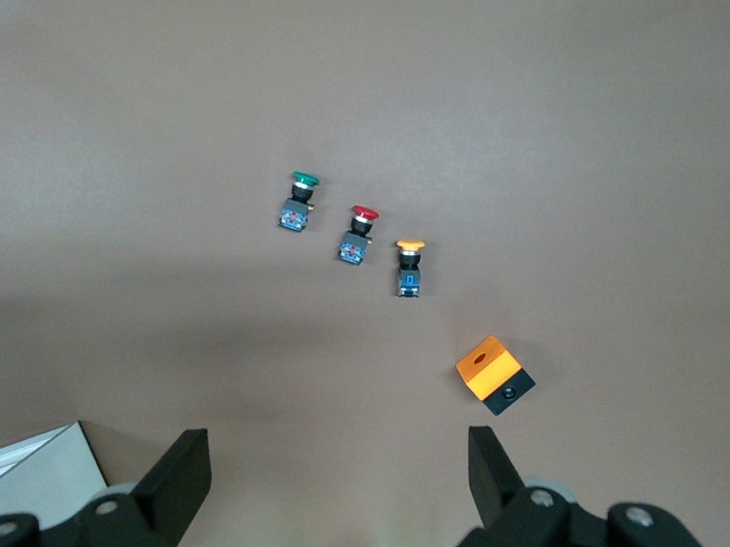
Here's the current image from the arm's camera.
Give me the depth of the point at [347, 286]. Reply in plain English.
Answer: From where the picture was taken, the point at [347, 286] is about 25.7 in away.
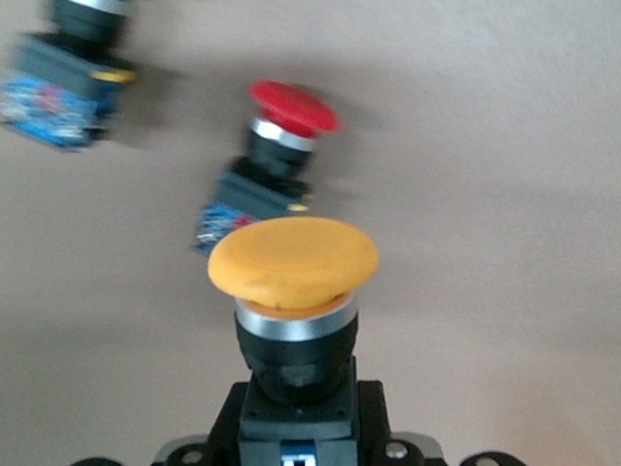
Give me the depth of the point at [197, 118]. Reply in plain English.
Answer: From where the picture was taken, the point at [197, 118] is about 9.6 in away.
